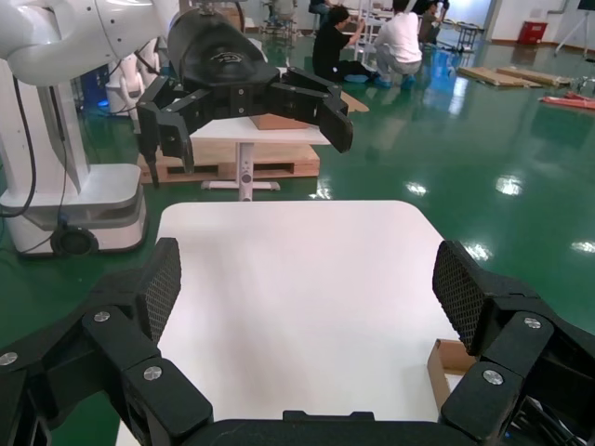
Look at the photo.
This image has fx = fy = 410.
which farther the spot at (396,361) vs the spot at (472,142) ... the spot at (472,142)
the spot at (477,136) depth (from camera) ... 3.4m
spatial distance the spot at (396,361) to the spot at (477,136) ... 3.3m
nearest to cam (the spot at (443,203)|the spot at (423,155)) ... the spot at (443,203)
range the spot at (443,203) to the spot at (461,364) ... 2.1m
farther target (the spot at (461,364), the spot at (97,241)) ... the spot at (97,241)
